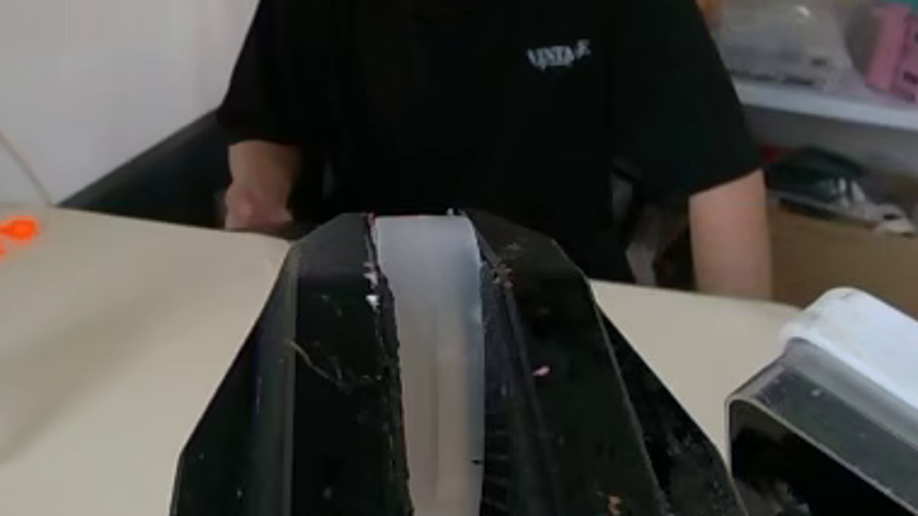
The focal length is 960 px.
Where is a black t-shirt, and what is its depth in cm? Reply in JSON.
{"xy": [497, 95], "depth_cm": 97.1}
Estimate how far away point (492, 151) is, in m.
1.00
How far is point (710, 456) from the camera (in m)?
0.07
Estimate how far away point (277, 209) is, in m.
1.08
